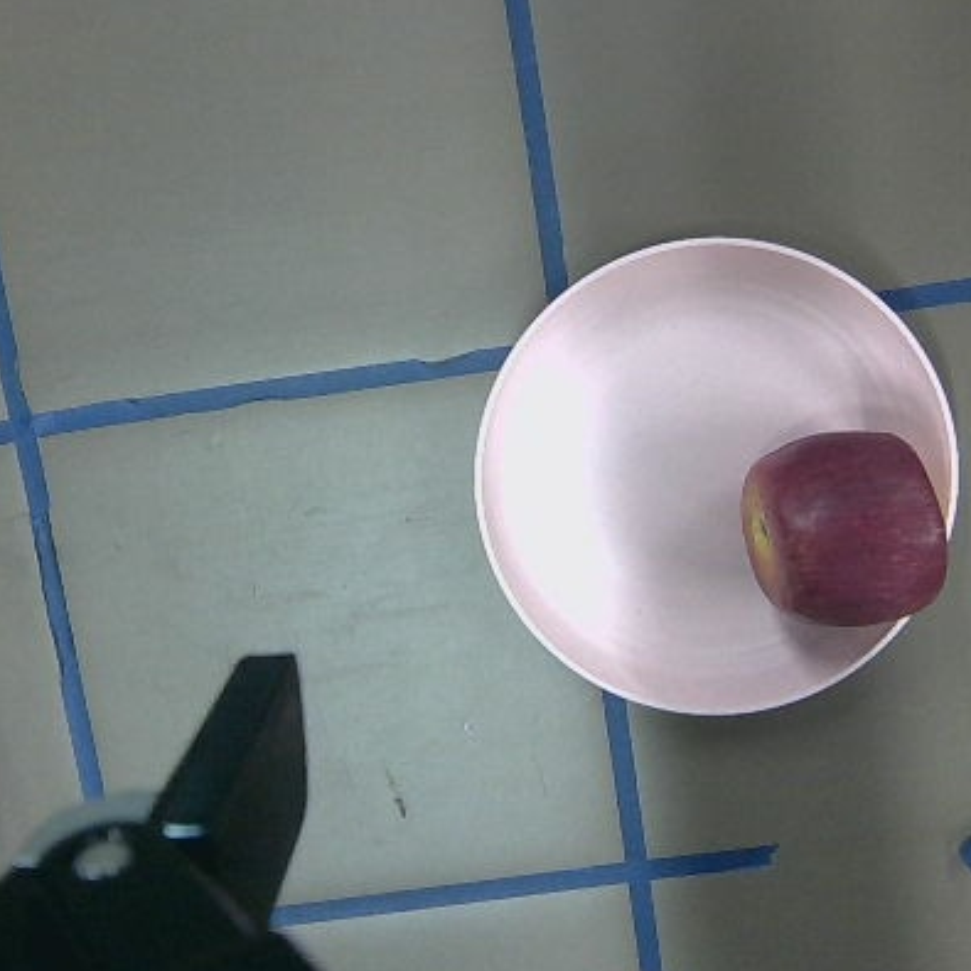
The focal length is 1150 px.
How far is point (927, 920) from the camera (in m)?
0.52
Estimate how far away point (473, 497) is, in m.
0.50
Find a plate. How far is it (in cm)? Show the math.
Pixel: (618, 483)
Opposite edges: (716, 239), (716, 714)
Size in the image = 714 − 239 = 475 px
Real size ≈ 19.8 cm
Depth = focal length × real size / size in the image = 1150 × 19.8 / 475 = 47.9 cm
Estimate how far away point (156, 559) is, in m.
0.51
